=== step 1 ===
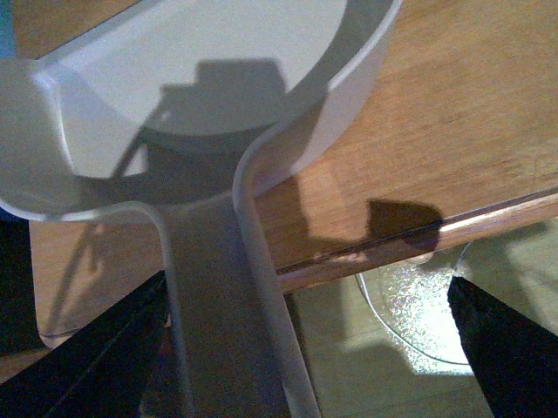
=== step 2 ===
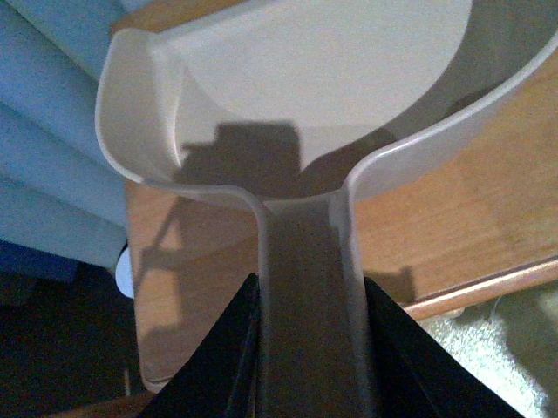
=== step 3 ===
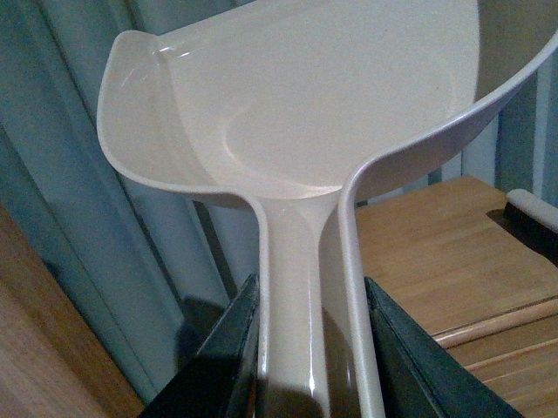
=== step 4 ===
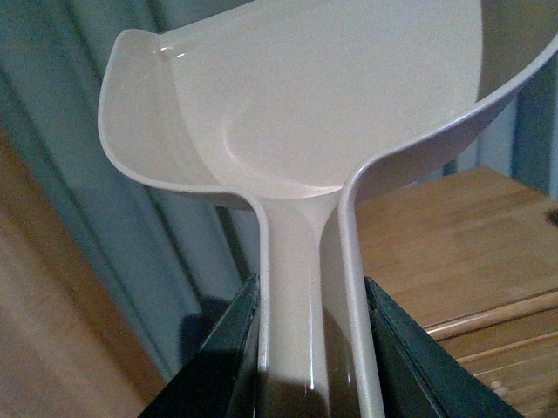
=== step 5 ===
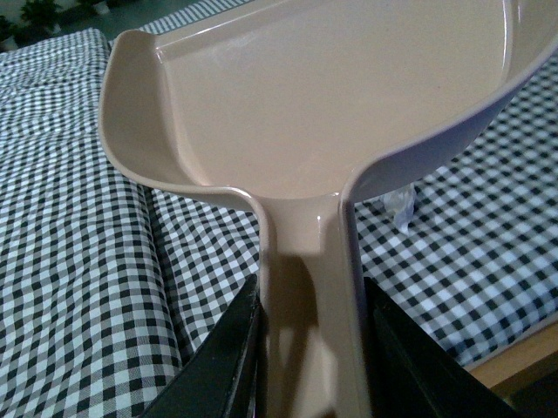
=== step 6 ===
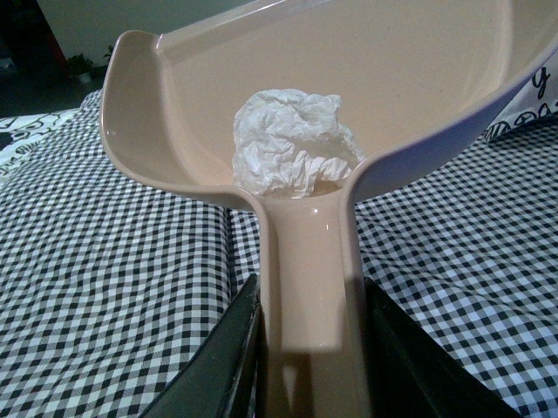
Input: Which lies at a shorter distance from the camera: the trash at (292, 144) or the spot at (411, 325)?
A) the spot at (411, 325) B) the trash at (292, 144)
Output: A
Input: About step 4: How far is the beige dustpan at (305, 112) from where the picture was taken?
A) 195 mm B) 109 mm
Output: A
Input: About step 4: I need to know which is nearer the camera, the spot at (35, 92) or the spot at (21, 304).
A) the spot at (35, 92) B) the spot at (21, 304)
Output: B
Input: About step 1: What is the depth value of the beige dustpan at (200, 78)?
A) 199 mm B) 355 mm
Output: A
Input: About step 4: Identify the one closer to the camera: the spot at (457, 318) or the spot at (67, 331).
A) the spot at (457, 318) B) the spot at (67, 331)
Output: B
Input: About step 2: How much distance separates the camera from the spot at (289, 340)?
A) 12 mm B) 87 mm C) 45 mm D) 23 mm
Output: B
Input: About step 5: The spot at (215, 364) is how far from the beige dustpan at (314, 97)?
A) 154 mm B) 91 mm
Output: A
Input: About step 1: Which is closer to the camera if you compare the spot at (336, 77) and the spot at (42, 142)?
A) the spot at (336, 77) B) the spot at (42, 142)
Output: A
